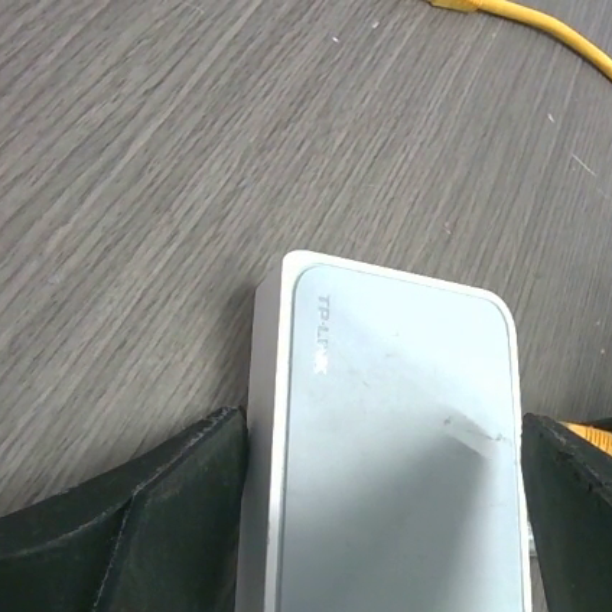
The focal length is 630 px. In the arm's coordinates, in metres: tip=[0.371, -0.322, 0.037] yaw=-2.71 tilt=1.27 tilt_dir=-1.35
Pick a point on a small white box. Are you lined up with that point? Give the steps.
Small white box: pixel (384, 605)
Going straight down, the gripper lands at: (380, 425)
Offset right in the picture ≈ 0.000 m
Offset up in the picture ≈ -0.041 m
Picture right, in the arm's axes = (cos(yaw), sin(yaw)) = (cos(-2.71), sin(-2.71)) = (-0.908, -0.418)
Picture up, in the arm's axes = (-sin(yaw), cos(yaw)) = (0.418, -0.908)
Move = offset right × picture right + offset up × picture up = 0.000 × (-0.908, -0.418) + (-0.041) × (0.418, -0.908) = (-0.017, 0.037) m
Target = tip + move = (0.371, -0.322) + (-0.017, 0.037) = (0.354, -0.285) m
Distance to move = √((-0.017)² + 0.037²) = 0.041 m
Lined up (within 0.02 m)? 0.041 ≥ 0.02, so no
